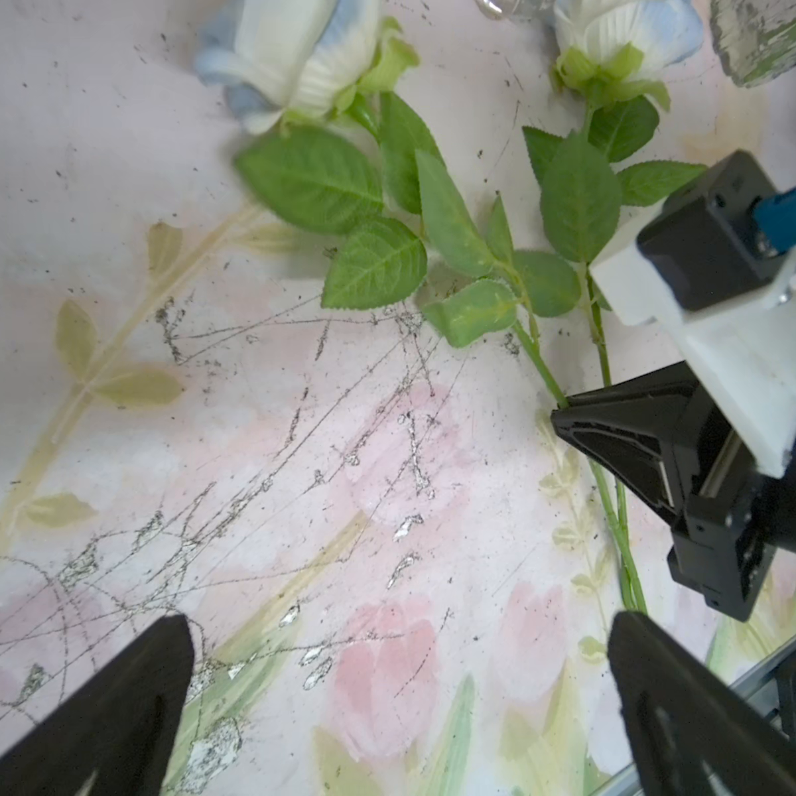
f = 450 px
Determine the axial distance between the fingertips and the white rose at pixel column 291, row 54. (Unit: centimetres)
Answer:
roughly 14.9 cm
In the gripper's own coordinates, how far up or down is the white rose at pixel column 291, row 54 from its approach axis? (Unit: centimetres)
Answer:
11.8 cm up
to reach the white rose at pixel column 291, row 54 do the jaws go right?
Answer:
no
